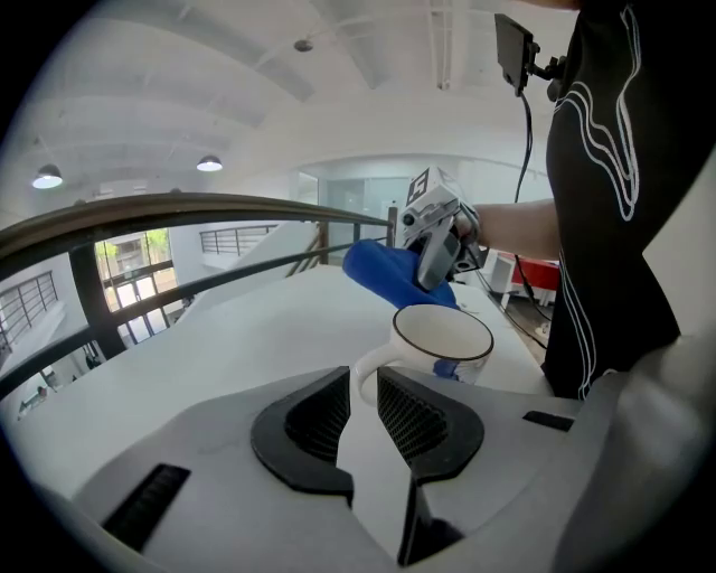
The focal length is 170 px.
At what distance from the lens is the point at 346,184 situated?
4526mm

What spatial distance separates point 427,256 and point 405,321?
0.080 meters

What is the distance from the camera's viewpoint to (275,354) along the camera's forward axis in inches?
8.24

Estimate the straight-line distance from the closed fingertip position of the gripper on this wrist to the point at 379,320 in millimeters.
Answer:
209

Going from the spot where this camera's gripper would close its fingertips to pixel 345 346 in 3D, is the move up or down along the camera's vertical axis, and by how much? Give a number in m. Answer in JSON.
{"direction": "down", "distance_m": 0.035}

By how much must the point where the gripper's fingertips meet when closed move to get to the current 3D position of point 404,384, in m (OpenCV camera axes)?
(0.013, -0.004, -0.033)

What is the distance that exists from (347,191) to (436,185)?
5.202 m

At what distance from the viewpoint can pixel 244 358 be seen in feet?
0.627

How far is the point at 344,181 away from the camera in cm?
452.0

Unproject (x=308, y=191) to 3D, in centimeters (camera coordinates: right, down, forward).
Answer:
(-156.2, -269.5, 432.8)

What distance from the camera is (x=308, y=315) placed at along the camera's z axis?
1.040 ft

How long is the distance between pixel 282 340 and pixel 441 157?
3.401 m

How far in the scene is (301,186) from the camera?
13.231ft

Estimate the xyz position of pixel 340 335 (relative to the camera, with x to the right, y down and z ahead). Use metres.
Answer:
(-0.036, 0.079, 0.267)

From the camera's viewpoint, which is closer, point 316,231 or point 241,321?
point 241,321

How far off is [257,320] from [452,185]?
0.385 m

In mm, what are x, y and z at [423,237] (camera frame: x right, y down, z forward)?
(79, -64, 210)

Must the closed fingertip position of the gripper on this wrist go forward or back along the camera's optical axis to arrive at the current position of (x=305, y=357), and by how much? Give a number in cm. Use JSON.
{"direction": "forward", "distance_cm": 10.2}

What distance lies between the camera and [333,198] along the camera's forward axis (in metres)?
4.804

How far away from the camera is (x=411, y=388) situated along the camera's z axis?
2.83 inches

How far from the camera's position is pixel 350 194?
4.611 meters

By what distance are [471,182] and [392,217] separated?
1.508m

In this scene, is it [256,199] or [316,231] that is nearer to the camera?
[256,199]

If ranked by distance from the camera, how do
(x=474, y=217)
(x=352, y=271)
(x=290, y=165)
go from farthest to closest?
(x=290, y=165) > (x=474, y=217) > (x=352, y=271)

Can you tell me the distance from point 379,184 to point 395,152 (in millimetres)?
1947

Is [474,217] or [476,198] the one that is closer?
[474,217]

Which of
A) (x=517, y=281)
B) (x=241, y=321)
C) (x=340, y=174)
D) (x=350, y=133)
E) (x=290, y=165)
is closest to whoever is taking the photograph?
(x=241, y=321)
